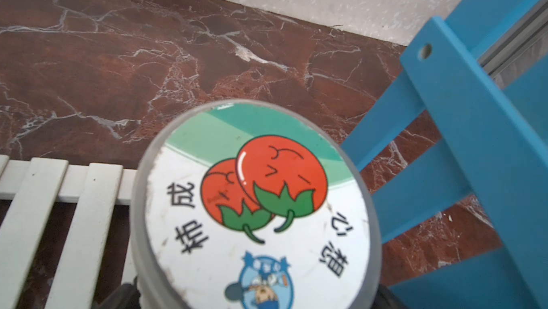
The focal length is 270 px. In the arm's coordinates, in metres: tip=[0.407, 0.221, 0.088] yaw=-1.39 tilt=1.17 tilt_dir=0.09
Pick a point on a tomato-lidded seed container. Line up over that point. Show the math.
Tomato-lidded seed container: pixel (255, 236)
Spot straight below the gripper: (252, 295)
Offset right in the image ≈ -0.004 m
Offset up in the image ≈ 0.009 m
Image right, in the arm's axes = (cos(yaw), sin(yaw)) = (cos(-1.39), sin(-1.39)) = (0.180, -0.984)
Image up, in the arm's axes = (-sin(yaw), cos(yaw)) = (0.984, 0.180)
Move = offset right × image right + offset up × image up = -0.004 × (0.180, -0.984) + 0.009 × (0.984, 0.180) = (0.008, 0.006) m
Target = tip + move = (0.407, 0.221) + (0.008, 0.006) = (0.415, 0.227) m
Distance to move = √(0.008² + 0.006²) = 0.010 m
Lined up before moving (within 0.02 m)? 0.010 < 0.02, so yes
